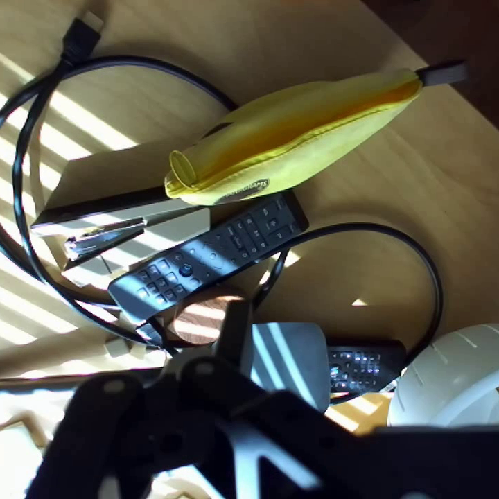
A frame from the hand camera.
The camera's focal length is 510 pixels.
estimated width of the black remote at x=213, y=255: 0.043 m
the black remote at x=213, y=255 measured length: 0.179 m
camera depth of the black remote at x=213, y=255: 0.440 m
